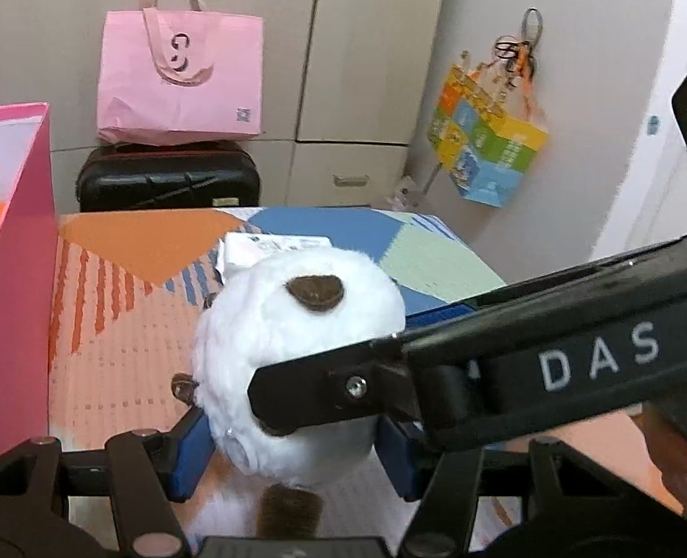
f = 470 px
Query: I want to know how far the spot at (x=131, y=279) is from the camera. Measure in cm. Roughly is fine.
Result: 29
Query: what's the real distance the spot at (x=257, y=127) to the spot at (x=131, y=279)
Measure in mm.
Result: 623
